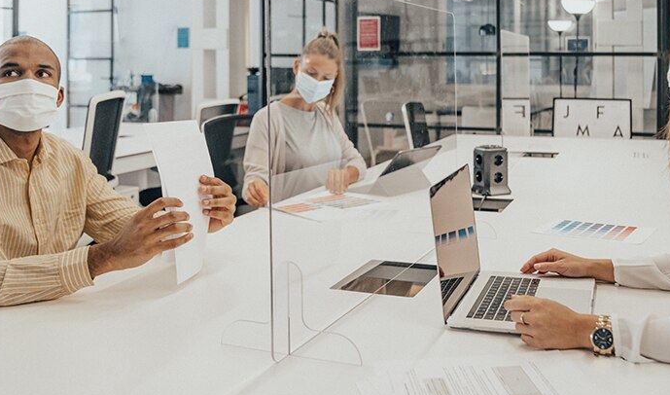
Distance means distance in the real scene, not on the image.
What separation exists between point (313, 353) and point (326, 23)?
58cm

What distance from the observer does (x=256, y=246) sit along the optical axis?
2.06 metres

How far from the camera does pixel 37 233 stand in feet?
5.72

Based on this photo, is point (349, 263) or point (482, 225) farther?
point (482, 225)

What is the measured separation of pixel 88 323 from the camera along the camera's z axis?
144cm

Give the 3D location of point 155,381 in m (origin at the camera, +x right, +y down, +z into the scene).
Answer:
(-0.27, 0.27, 1.19)

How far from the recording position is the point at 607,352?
1.31m

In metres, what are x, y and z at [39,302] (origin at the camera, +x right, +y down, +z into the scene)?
(-0.57, 0.20, 1.56)

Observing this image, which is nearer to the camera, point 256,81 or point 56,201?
point 56,201

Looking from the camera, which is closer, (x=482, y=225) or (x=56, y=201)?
(x=56, y=201)

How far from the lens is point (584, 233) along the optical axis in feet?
7.28

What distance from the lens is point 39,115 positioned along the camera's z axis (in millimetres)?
1757

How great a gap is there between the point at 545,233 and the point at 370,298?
0.78 m

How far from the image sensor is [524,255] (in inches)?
78.3

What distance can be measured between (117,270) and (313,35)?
0.70 metres

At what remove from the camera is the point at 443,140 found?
2.19 meters

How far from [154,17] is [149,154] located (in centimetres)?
564

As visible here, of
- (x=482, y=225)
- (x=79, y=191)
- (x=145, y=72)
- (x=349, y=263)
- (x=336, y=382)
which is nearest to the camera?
(x=336, y=382)

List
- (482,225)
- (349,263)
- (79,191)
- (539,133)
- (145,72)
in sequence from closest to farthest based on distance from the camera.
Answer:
1. (349,263)
2. (79,191)
3. (482,225)
4. (539,133)
5. (145,72)

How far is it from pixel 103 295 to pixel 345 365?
59cm

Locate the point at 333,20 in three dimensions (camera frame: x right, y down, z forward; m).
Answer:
(0.00, -0.32, 1.45)

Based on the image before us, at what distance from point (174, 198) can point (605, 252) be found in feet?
3.58

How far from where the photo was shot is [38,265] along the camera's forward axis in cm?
153
